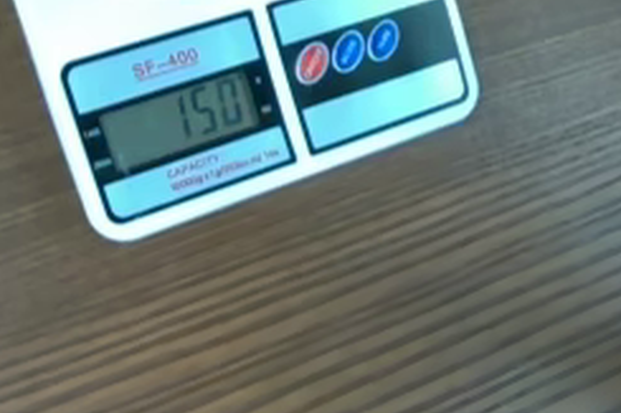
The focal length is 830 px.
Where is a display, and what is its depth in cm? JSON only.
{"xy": [186, 120], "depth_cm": 28.0}
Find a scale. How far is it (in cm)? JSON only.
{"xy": [247, 39], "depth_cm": 28.6}
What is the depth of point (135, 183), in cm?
27.5
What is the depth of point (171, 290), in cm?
29.1
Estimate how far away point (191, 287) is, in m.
0.29
